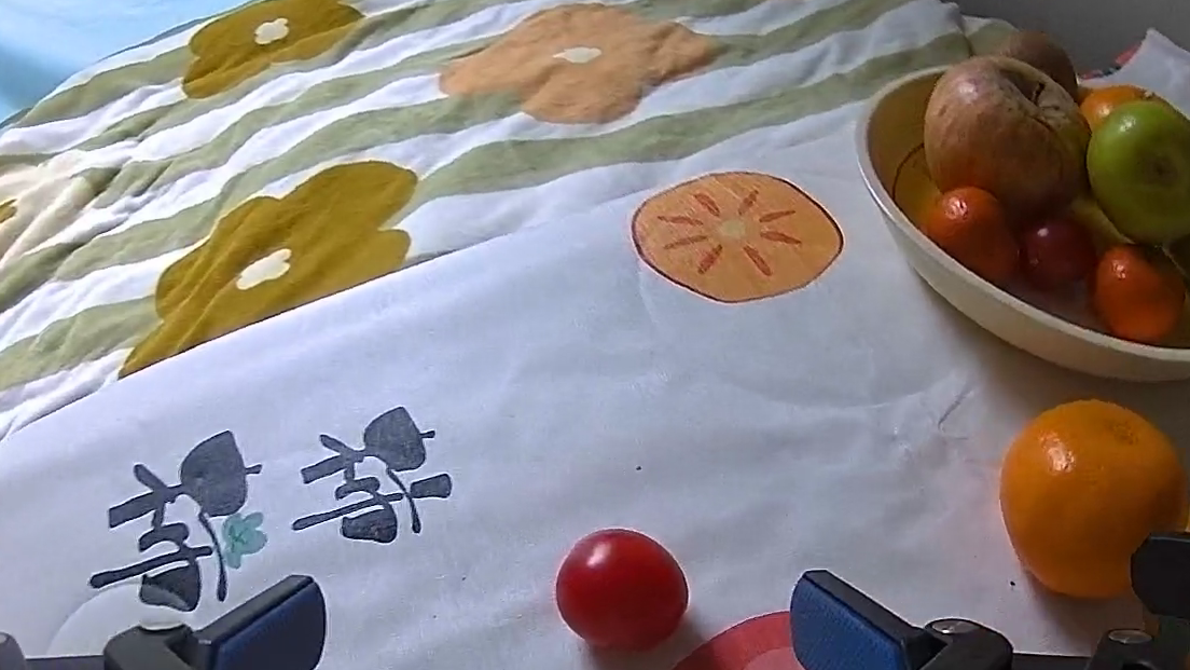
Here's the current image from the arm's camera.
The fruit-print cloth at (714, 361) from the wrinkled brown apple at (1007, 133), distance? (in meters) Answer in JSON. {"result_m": 0.137}
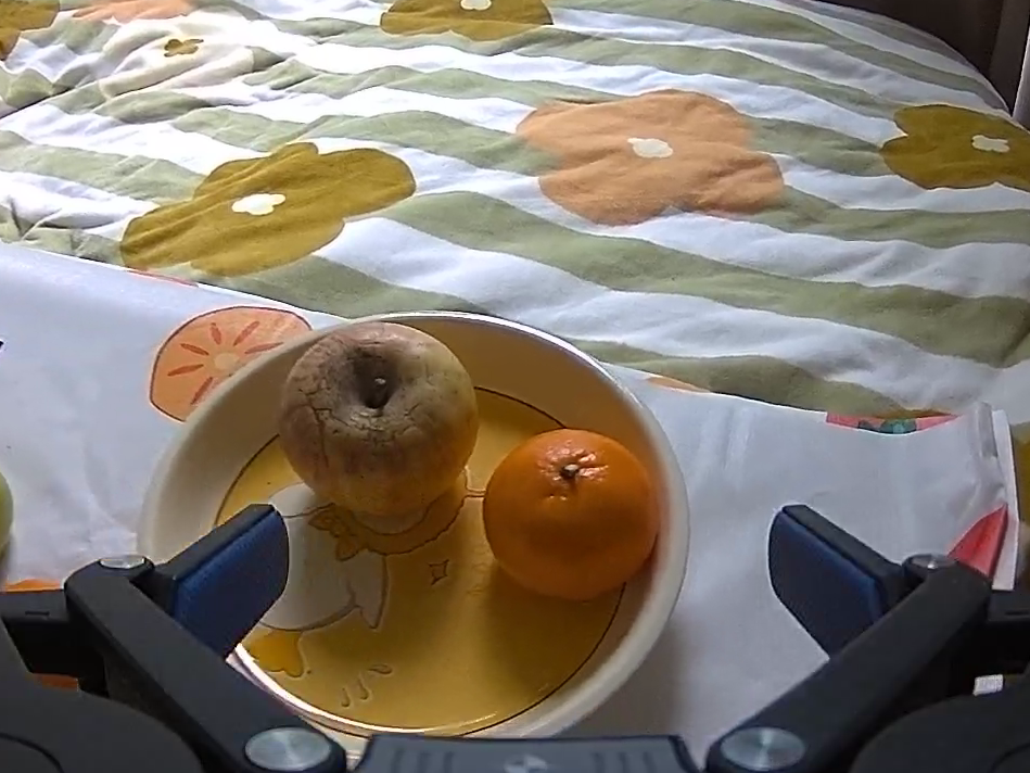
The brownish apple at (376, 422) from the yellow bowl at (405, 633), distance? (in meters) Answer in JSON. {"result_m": 0.076}
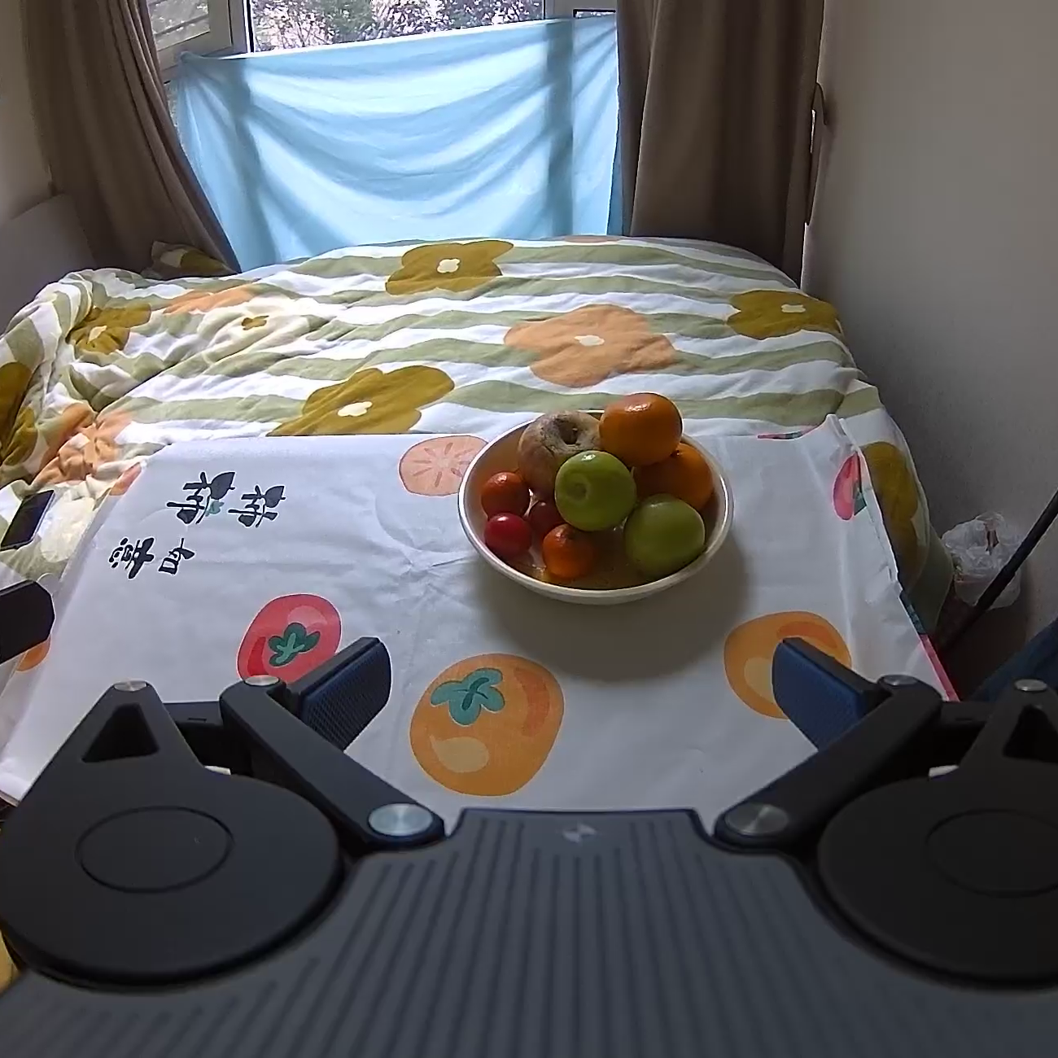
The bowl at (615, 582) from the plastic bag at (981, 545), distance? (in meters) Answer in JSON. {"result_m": 0.701}
